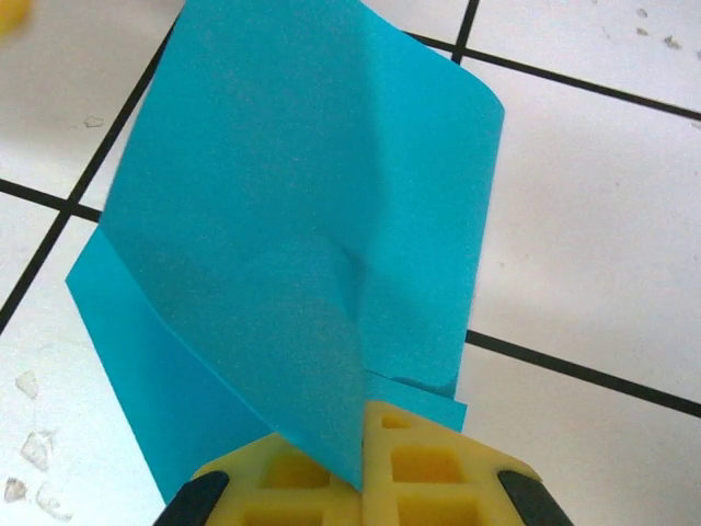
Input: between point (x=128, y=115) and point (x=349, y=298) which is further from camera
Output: point (x=128, y=115)
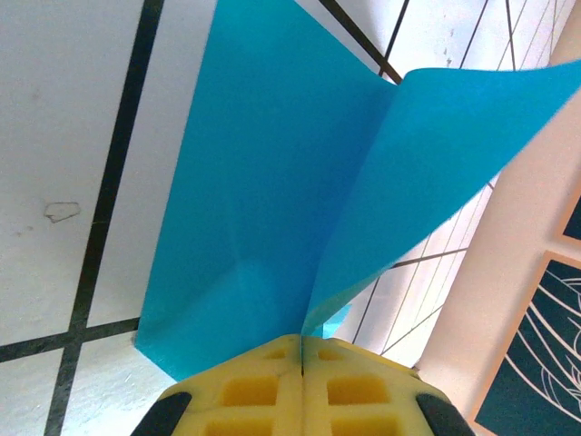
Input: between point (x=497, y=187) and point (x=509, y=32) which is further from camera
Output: point (x=497, y=187)
